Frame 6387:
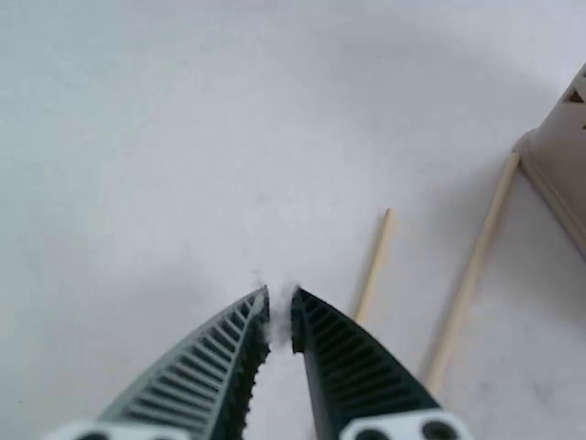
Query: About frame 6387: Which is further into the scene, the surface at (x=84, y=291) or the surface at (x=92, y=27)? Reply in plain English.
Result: Of the surface at (x=84, y=291) and the surface at (x=92, y=27), the more remote from the camera is the surface at (x=92, y=27).
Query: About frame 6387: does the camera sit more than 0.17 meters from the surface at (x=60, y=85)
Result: yes
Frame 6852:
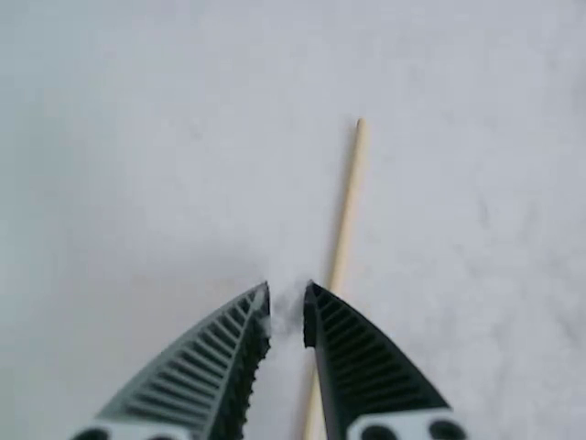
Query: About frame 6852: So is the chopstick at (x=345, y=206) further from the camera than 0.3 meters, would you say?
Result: no
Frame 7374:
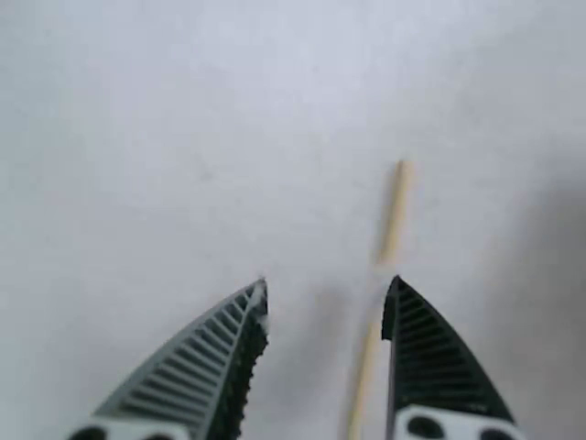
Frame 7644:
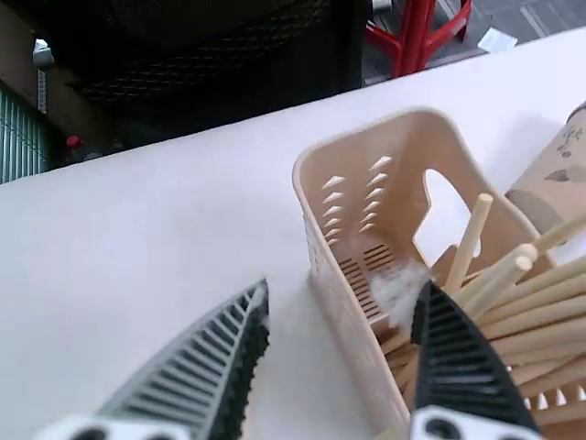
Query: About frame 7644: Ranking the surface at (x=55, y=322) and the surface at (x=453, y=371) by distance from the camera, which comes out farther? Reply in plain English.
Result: Comparing how far the surface at (x=55, y=322) and the surface at (x=453, y=371) are from the camera, the farther is the surface at (x=55, y=322).
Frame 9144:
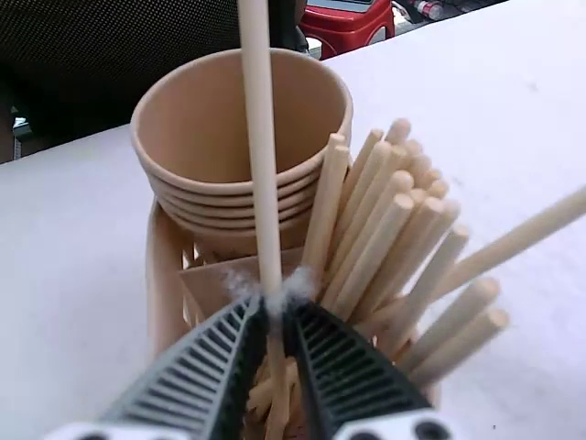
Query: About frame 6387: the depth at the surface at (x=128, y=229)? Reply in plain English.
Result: Looking through the camera, the surface at (x=128, y=229) is about 0.217 meters away.
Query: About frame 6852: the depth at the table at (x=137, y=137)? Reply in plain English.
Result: The range from the camera to the table at (x=137, y=137) is 0.166 meters.
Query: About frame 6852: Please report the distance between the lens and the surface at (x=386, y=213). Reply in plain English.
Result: The surface at (x=386, y=213) has a depth from the camera of 0.152 meters.
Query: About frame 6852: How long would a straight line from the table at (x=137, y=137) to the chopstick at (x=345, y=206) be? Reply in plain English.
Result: The estimated distance from the chopstick at (x=345, y=206) to the table at (x=137, y=137) is 0.086 meters.
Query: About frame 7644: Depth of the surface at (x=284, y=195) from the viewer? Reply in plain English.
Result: The camera sees the surface at (x=284, y=195) at a depth of 0.354 meters.
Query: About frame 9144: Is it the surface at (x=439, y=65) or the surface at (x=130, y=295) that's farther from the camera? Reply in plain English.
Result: Of the surface at (x=439, y=65) and the surface at (x=130, y=295), the one farther from the camera is the surface at (x=439, y=65).
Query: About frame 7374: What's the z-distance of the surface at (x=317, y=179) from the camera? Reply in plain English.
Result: The image puts the surface at (x=317, y=179) at a depth of 0.159 meters.
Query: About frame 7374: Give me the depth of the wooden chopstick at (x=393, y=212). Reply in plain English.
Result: Along the camera's viewing axis, the wooden chopstick at (x=393, y=212) is 0.160 meters out.
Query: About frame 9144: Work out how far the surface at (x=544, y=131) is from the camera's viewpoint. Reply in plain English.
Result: The camera sees the surface at (x=544, y=131) at a depth of 0.323 meters.
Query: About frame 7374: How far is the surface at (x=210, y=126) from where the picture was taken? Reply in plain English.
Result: The z-distance from the camera to the surface at (x=210, y=126) is 0.158 meters.
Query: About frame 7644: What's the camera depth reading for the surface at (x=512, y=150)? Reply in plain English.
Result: Along the camera's viewing axis, the surface at (x=512, y=150) is 0.373 meters out.
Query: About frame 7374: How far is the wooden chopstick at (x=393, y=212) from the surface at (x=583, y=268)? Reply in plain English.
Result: The straight-line distance between the wooden chopstick at (x=393, y=212) and the surface at (x=583, y=268) is 0.076 meters.
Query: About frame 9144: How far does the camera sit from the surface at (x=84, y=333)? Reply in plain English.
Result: The surface at (x=84, y=333) is at a depth of 0.283 meters.
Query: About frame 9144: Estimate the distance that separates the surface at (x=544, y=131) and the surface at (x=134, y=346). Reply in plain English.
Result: The vector from the surface at (x=544, y=131) to the surface at (x=134, y=346) has a length of 0.339 meters.
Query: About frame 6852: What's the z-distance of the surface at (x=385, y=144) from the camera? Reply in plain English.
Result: Looking through the camera, the surface at (x=385, y=144) is about 0.154 meters away.
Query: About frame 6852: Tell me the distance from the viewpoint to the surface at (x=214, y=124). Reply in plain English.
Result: In camera coordinates, the surface at (x=214, y=124) has a depth of 0.163 meters.
